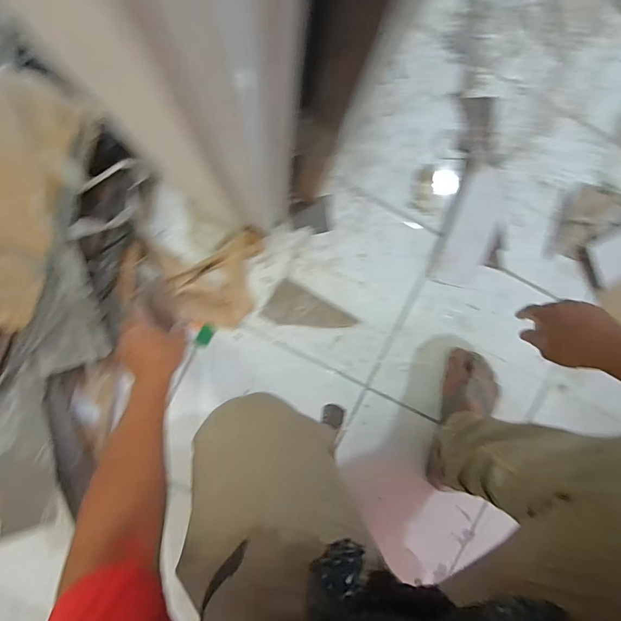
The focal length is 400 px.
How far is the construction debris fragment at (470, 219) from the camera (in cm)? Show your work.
Edge pixels: (495, 168), (449, 285)
Real size ≈ 22.0 cm
Size in pixels = √((495 - 449)² + (285 - 168)²) = 126 px
Distance from the camera = focal length · real size / size in pixels = 400 · 22.0 / 126 = 69.8 cm
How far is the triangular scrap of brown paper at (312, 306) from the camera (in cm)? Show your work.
Edge pixels: (280, 281), (356, 325)
Real size ≈ 15.2 cm
Size in pixels = √((356 - 280)² + (325 - 281)²) = 88 px
Distance from the camera = focal length · real size / size in pixels = 400 · 15.2 / 88 = 69.1 cm
